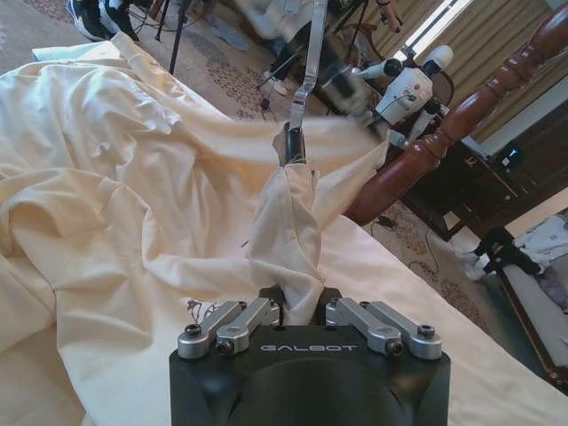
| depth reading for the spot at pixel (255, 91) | 2.8 meters. |
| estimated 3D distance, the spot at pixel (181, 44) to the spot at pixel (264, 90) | 0.8 meters. |
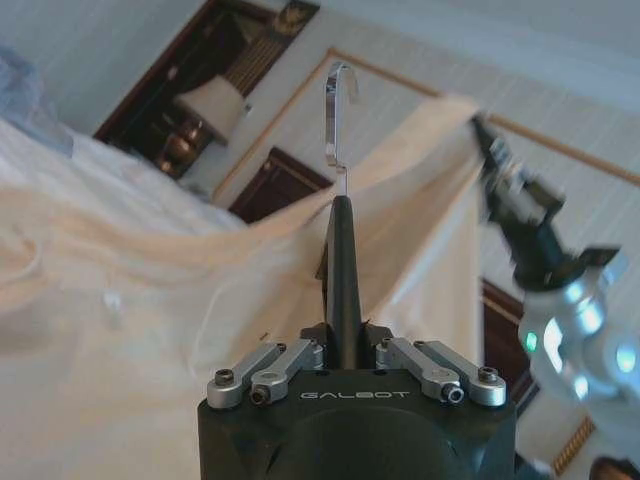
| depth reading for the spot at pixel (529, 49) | 2.2 meters. |
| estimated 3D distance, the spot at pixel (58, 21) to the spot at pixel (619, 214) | 3.7 meters. |
